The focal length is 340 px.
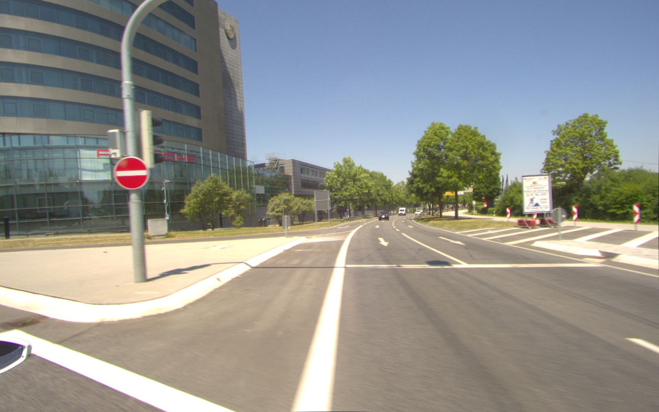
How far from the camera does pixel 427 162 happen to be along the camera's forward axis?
45905 millimetres

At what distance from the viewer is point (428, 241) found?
57.6 feet

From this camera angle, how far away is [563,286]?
680 centimetres

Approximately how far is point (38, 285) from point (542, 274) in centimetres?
1074

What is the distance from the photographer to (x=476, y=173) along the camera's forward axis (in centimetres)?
4455

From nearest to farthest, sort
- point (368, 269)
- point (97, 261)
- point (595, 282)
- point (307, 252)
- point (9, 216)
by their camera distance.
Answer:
1. point (595, 282)
2. point (368, 269)
3. point (97, 261)
4. point (307, 252)
5. point (9, 216)

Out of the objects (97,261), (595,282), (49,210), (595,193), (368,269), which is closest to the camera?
(595,282)

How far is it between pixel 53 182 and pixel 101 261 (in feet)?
94.6

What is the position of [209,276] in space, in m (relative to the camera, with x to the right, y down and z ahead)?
(-2.57, 1.32, 7.20)

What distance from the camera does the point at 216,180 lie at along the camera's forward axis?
34756 millimetres

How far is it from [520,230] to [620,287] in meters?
18.8

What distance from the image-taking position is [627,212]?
32.6 metres

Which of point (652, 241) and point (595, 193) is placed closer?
point (652, 241)

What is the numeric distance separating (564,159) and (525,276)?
149 feet

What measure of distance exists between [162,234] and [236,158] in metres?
46.4

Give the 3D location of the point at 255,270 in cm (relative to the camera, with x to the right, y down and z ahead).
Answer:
(-198, 148, 894)

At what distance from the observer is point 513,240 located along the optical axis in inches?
666

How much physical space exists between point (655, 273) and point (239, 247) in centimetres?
1295

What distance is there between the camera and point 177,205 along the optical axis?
38495 millimetres

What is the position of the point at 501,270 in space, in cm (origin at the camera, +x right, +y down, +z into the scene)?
(446, 144, 874)

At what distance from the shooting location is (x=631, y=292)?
243 inches

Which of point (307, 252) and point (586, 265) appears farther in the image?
point (307, 252)

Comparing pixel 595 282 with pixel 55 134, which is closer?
pixel 595 282
